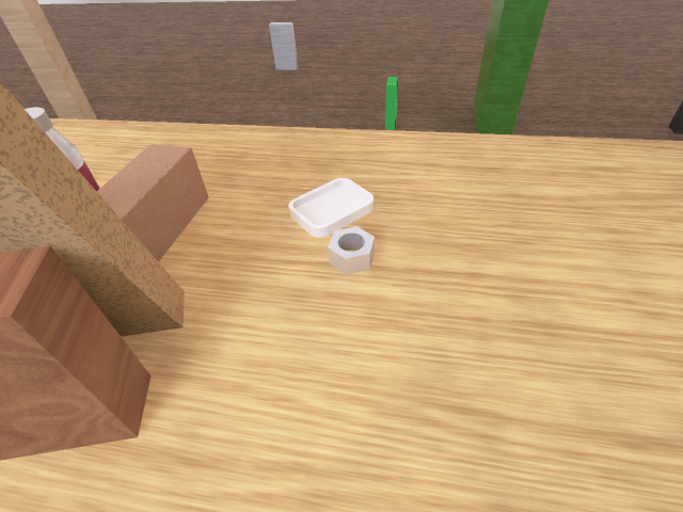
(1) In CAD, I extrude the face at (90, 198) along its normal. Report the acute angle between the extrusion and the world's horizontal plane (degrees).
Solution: 0 deg
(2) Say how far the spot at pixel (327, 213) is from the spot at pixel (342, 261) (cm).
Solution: 8.3 centimeters
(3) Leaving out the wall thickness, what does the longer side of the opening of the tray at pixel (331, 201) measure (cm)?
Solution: 7.2 centimeters
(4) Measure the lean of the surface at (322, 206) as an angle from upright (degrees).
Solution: 90 deg
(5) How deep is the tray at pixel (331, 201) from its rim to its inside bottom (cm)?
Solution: 0.8 centimeters
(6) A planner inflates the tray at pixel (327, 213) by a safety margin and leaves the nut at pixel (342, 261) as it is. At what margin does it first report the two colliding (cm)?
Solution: 1.9 centimeters
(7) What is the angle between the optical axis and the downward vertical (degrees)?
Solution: 46 deg
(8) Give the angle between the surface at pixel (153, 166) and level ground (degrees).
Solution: 0 deg
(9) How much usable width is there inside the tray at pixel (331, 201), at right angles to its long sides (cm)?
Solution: 5.1 centimeters
